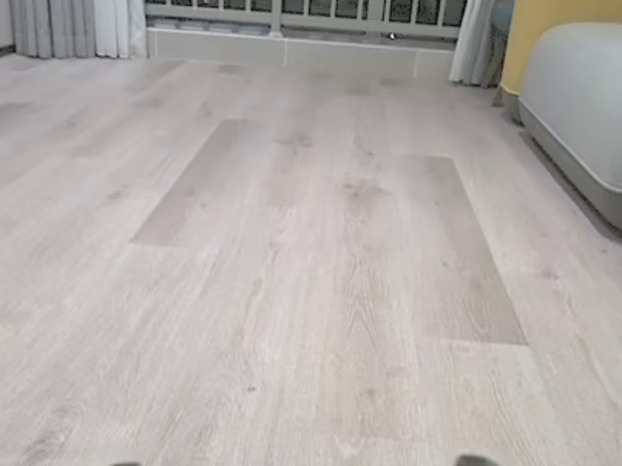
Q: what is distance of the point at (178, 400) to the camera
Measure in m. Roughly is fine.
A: 1.03
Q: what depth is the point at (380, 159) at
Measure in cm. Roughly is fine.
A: 236
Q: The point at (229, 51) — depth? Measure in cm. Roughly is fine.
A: 392
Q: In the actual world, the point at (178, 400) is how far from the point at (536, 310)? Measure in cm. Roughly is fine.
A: 69
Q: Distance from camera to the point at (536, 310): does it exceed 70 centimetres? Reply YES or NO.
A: YES.
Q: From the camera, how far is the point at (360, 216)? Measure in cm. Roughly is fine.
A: 185
